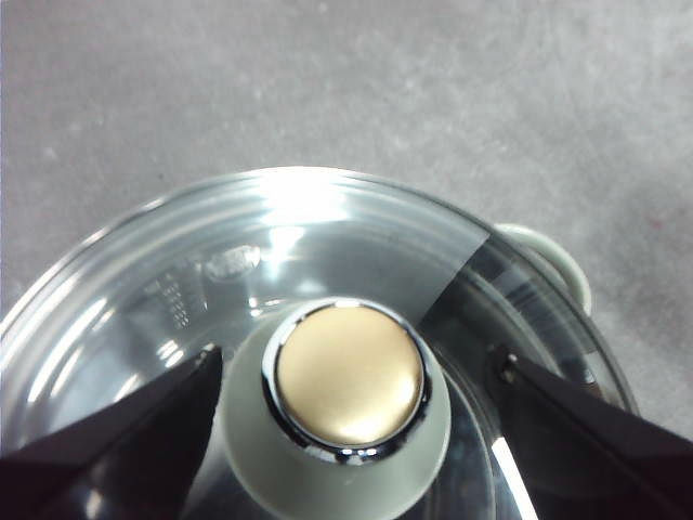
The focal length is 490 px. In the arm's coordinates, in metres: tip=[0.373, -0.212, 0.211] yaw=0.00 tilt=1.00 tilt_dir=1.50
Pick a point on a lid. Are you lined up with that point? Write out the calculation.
Lid: at (203, 268)
Spot straight below the gripper: (354, 360)
Gap right in the picture ~ -0.062 m
Gap up in the picture ~ 0.074 m
Picture right, in the arm's axes = (cos(yaw), sin(yaw)) = (cos(0.00), sin(0.00)) = (1.000, 0.000)
Picture up, in the arm's axes = (-sin(yaw), cos(yaw)) = (0.000, 1.000)
Move = gap right * picture right + gap up * picture up = -0.062 * (1.000, 0.000) + 0.074 * (0.000, 1.000) = (-0.062, 0.074) m
Goal = tip + move = (0.373, -0.212) + (-0.062, 0.074) = (0.311, -0.138) m
Length of the move = sqrt((-0.062)**2 + 0.074**2) = 0.097 m
Lined up (within 0.02 m)? 0.097 >= 0.02, so no
